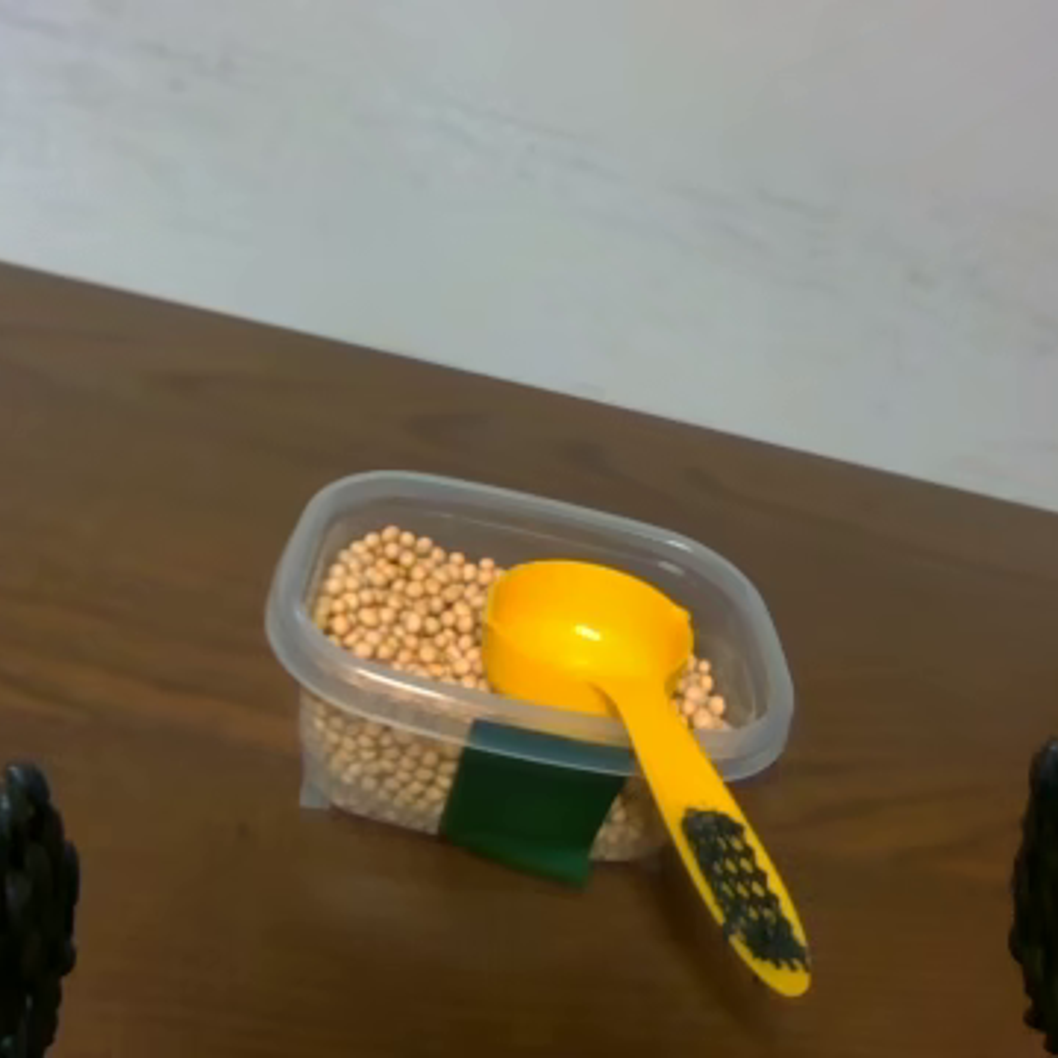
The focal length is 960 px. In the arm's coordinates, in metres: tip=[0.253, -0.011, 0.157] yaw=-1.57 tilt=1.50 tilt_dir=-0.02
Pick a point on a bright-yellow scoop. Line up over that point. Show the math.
Bright-yellow scoop: at (624, 697)
Where the gripper would land: below the picture
Error right in the picture ≈ 0.048 m
Error up in the picture ≈ 0.144 m
Picture right, in the arm's axes = (cos(yaw), sin(yaw)) = (cos(-1.57), sin(-1.57)) = (0.001, -1.000)
Picture up, in the arm's axes = (-sin(yaw), cos(yaw)) = (1.000, 0.001)
Move = error right · picture right + error up · picture up = 0.048 · (0.001, -1.000) + 0.144 · (1.000, 0.001) = (0.144, -0.048) m
Target = tip + move = (0.253, -0.011) + (0.144, -0.048) = (0.397, -0.059) m
Length of the move = √(0.144² + (-0.048)²) = 0.152 m
Lined up before the move (within 0.02 m)? 0.152 ≥ 0.02, so no
